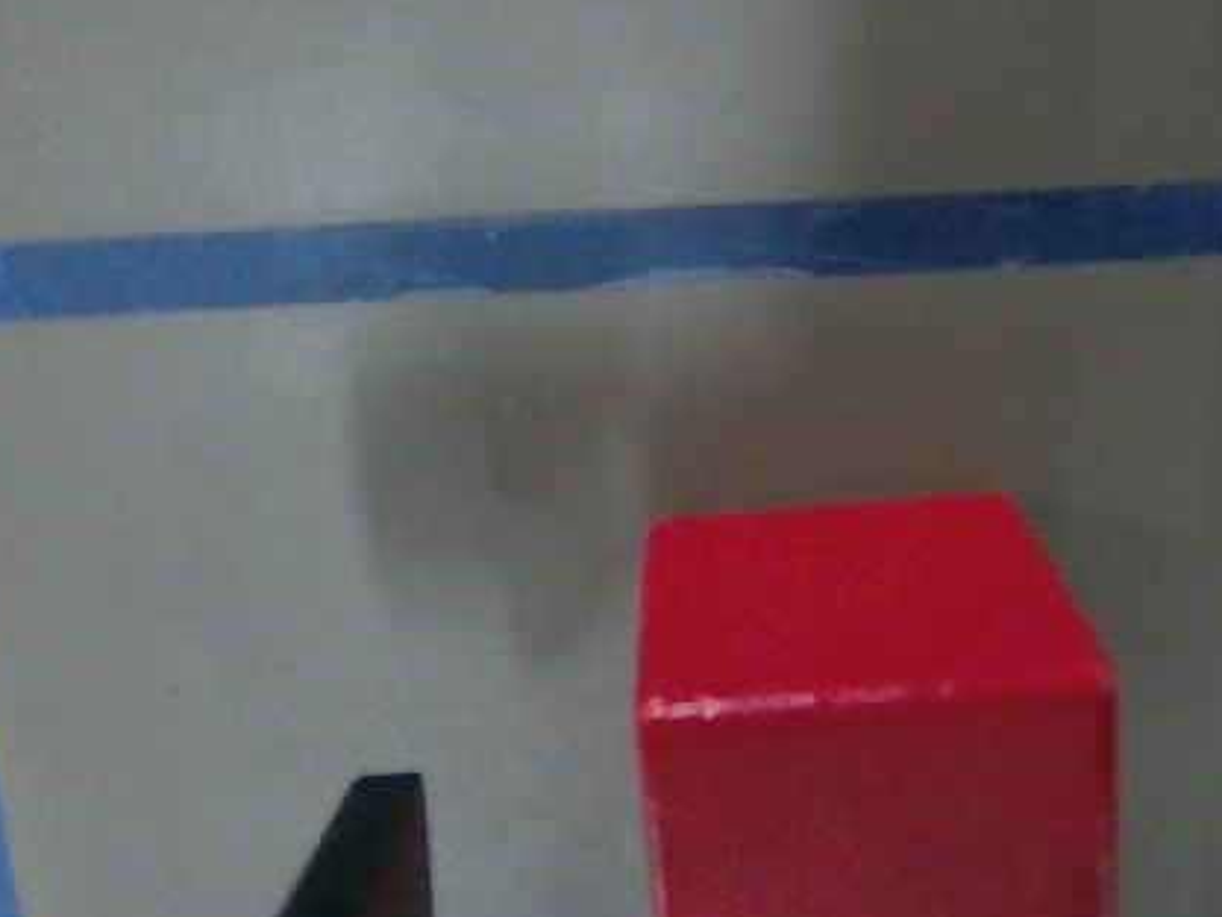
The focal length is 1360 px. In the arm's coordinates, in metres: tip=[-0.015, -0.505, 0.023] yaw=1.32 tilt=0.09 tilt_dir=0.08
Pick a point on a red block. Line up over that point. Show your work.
Red block: pixel (879, 715)
Going straight down, the gripper lands at: (833, 796)
Error right in the image: about 0.003 m
Error up in the image: about 0.021 m
Image right, in the arm's axes = (cos(yaw), sin(yaw)) = (cos(1.32), sin(1.32)) = (0.248, 0.969)
Image up, in the arm's axes = (-sin(yaw), cos(yaw)) = (-0.969, 0.248)
Move = error right * image right + error up * image up = 0.003 * (0.248, 0.969) + 0.021 * (-0.969, 0.248) = (-0.020, 0.008) m
Goal = tip + move = (-0.015, -0.505) + (-0.020, 0.008) = (-0.035, -0.497) m
Distance to move = sqrt((-0.020)^2 + 0.008^2) = 0.022 m
Lined up before the move (within 0.02 m)? 0.022 >= 0.02, so no
